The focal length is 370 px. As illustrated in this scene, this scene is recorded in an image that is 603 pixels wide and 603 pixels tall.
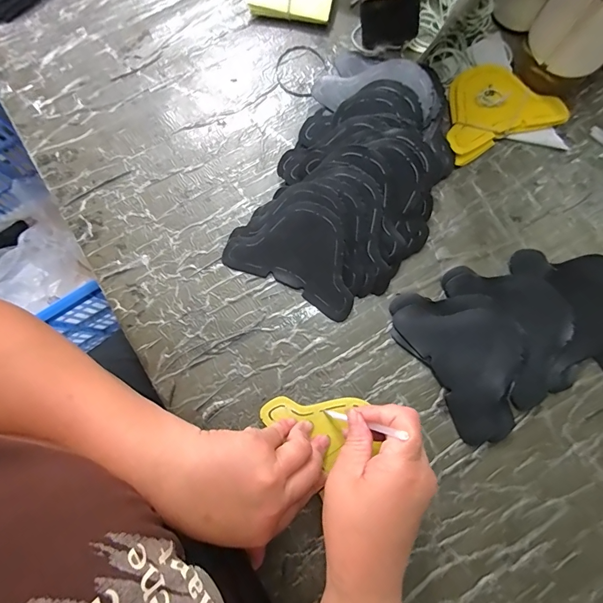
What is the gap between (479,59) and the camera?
41.2 centimetres

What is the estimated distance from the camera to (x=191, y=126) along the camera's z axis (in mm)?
398

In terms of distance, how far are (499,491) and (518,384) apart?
9.7 centimetres

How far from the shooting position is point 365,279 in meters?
0.361

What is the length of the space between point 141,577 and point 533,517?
32.0 cm

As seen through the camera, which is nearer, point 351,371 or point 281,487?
point 281,487

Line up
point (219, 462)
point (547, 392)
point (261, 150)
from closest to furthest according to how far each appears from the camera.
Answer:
point (219, 462) < point (547, 392) < point (261, 150)

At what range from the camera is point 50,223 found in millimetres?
796

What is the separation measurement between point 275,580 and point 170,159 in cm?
40.6

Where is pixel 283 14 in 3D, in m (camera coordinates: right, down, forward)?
(-0.020, -0.319, 0.414)

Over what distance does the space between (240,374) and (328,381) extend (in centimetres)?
8.3

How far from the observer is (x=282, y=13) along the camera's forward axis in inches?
16.31

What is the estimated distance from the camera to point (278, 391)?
0.347 meters

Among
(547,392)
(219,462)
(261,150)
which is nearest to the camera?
(219,462)

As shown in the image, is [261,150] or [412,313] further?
[261,150]

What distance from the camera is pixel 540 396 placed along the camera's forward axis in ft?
1.134

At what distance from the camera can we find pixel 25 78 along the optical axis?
397 millimetres

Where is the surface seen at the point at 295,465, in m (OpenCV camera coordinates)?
(-0.004, 0.124, 0.282)

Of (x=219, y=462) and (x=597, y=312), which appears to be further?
(x=597, y=312)

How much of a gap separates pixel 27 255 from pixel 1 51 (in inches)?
18.80

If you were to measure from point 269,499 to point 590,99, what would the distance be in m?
0.513

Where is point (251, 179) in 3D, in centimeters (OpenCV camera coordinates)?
(-5.3, -12.7, 39.0)

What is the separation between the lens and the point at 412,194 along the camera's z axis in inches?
14.01
